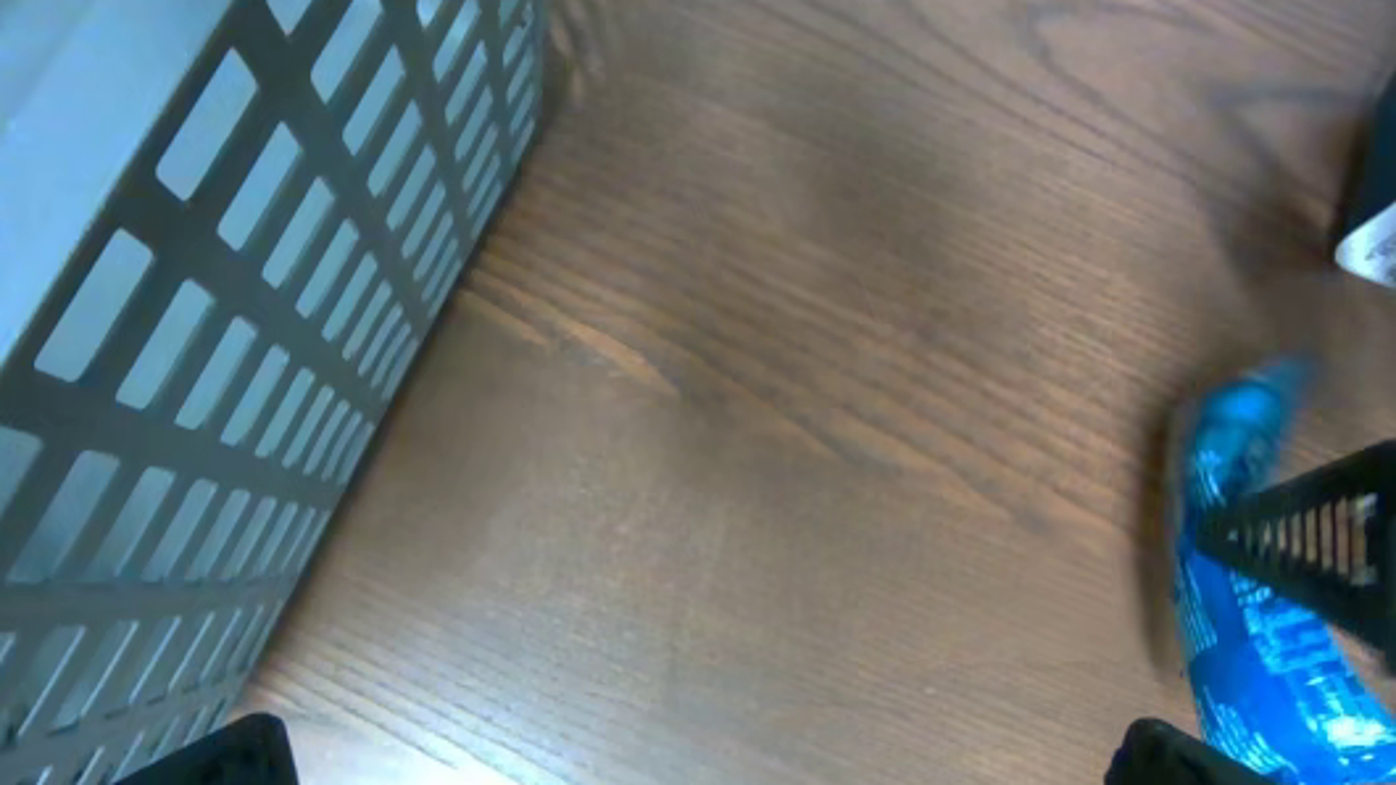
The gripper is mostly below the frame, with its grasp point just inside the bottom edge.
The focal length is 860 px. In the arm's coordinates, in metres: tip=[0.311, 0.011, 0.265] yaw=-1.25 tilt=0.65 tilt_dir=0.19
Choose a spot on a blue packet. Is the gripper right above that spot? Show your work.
Blue packet: pixel (1297, 720)
Where the gripper would land: (626, 663)
Error right in the image ≈ 0.254 m
Error up in the image ≈ -0.019 m
Image right, in the arm's axes = (cos(yaw), sin(yaw)) = (cos(-1.25), sin(-1.25)) = (0.315, -0.949)
Image up, in the arm's axes = (-sin(yaw), cos(yaw)) = (0.949, 0.315)
Move = error right · image right + error up · image up = 0.254 · (0.315, -0.949) + (-0.019) · (0.949, 0.315) = (0.062, -0.247) m
Target = tip + move = (0.311, 0.011) + (0.062, -0.247) = (0.373, -0.236) m
Length of the move = √(0.062² + (-0.247)²) = 0.255 m
Lined up (within 0.02 m)? 0.255 ≥ 0.02, so no
